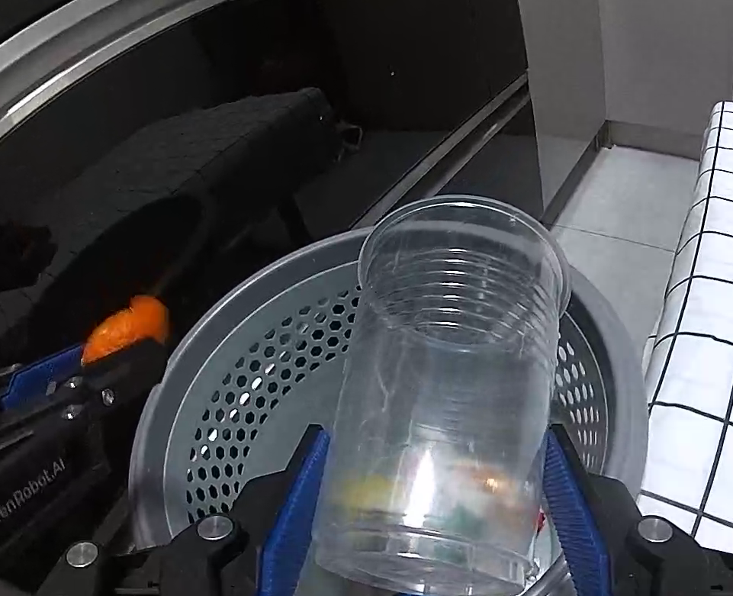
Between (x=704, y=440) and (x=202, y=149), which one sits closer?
(x=704, y=440)

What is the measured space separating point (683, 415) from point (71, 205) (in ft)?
1.188

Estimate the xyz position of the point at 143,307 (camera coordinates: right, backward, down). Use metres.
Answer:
(-0.093, -0.179, 0.003)

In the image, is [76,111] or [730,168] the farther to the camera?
[730,168]

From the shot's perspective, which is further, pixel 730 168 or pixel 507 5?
pixel 507 5

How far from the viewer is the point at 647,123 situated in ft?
3.344

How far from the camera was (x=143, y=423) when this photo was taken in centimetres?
24.4

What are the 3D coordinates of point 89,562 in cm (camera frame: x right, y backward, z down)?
(-5.3, -6.5, 4.6)

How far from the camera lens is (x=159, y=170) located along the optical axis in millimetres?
298

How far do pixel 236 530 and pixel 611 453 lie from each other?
140mm

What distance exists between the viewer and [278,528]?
0.080m

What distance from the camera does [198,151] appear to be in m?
0.317

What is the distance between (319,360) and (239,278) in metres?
0.097

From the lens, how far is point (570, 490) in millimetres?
87

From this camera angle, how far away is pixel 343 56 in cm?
39.1

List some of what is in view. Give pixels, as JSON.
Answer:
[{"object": "clear ribbed plastic cup", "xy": [450, 344]}]

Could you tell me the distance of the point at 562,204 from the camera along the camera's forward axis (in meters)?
0.977

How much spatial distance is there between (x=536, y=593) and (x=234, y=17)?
1.267ft
